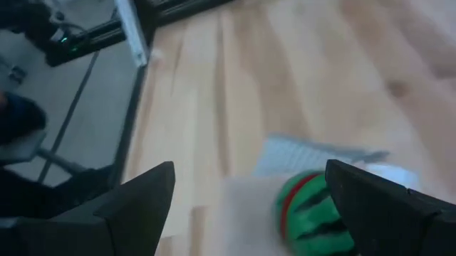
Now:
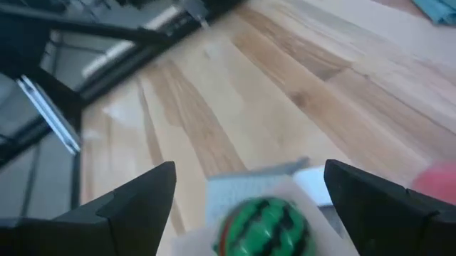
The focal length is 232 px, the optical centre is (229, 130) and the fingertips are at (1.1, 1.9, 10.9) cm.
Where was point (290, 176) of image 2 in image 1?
[364, 164]
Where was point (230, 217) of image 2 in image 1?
[299, 183]
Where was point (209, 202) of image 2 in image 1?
[264, 157]
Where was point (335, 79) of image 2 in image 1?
[453, 80]
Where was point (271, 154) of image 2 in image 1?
[344, 133]
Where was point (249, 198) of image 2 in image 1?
[315, 169]
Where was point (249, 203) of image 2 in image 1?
[321, 176]
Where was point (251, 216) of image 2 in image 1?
[322, 190]
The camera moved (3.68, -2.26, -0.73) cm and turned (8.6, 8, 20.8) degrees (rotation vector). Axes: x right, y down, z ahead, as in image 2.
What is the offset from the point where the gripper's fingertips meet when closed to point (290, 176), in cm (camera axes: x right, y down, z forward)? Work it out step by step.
Match in image 1: (364, 164)
Lens distortion: small
Without the rotation = (364, 164) rotated by (-8.6, -8, -20.8) degrees = (335, 154)
Shift in x = 335 - 290 = 45 px
Pixels from centre = 335 - 229 = 106 px
Depth = (focal length * move right - pixels from centre * move ahead) / shift = (232 * 3.68 - 106 * (-0.73)) / 45 = (853.76 - (-77.38)) / 45 = 931.14 / 45 = 20.7 cm
Right of the camera = (x - centre x) * depth / focal length = (290 - 229) * 20.7 / 232 = 5.4 cm
Down from the camera = (y - centre y) * depth / focal length = (176 - 130) * 20.7 / 232 = 4.1 cm
Offset = (right, down, depth) - fingertips = (5.4, 4.1, 20.7) - (1.1, 1.9, 10.9) = (4.3, 2.2, 9.8) cm
If I closed now, would that point be between the fingertips? no
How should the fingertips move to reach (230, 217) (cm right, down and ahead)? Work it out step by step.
Match in image 1: (299, 183)
Lens distortion: small
Without the rotation = (299, 183) rotated by (-8.6, -8, -20.8) degrees = (288, 195)
Shift in x = 288 - 230 = 58 px
Pixels from centre = 288 - 229 = 59 px
Depth = (focal length * move right - pixels from centre * move ahead) / shift = (232 * 3.68 - 59 * (-0.73)) / 58 = (853.76 - (-43.07)) / 58 = 896.83 / 58 = 15.5 cm
Right of the camera = (x - centre x) * depth / focal length = (230 - 229) * 15.5 / 232 = 0.1 cm
Down from the camera = (y - centre y) * depth / focal length = (217 - 130) * 15.5 / 232 = 5.8 cm
Offset = (right, down, depth) - fingertips = (0.1, 5.8, 15.5) - (1.1, 1.9, 10.9) = (-1.0, 3.9, 4.6) cm
If I closed now, would that point be between the fingertips? no
